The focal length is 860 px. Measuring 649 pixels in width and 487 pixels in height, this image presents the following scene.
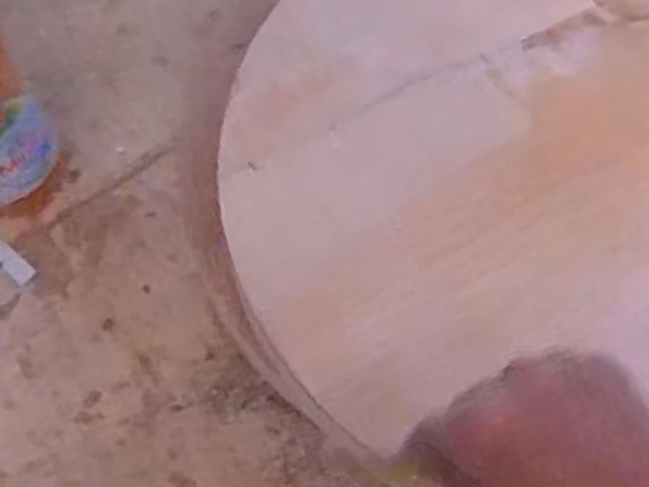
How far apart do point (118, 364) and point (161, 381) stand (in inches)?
1.37

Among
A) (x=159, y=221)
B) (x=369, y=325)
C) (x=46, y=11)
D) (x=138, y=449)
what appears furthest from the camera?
(x=46, y=11)

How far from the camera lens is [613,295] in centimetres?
52.9

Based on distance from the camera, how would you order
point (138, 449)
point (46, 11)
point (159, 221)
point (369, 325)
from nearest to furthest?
point (369, 325)
point (138, 449)
point (159, 221)
point (46, 11)

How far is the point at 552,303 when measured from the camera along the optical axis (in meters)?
0.530

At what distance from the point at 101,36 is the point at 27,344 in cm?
27.6

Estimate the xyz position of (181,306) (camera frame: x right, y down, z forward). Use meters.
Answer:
(-0.105, 0.047, 0.629)

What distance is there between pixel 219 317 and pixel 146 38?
10.61 inches

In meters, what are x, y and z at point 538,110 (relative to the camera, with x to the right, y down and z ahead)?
(0.149, -0.093, 0.601)

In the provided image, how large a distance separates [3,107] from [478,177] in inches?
12.62

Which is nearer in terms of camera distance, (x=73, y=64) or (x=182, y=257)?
(x=182, y=257)

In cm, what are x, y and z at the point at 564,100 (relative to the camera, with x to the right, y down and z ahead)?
(16.7, -10.0, 60.3)

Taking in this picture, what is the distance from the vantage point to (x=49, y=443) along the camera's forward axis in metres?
0.590

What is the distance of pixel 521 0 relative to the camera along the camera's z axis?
642mm

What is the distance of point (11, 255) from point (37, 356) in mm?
83

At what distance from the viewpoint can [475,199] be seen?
0.571 meters

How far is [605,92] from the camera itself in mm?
603

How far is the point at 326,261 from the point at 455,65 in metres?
0.180

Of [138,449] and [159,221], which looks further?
[159,221]

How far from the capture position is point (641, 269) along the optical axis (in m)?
0.540

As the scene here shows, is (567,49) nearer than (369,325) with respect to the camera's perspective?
No

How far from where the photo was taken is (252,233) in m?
0.552

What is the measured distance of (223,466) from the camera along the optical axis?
58.4cm
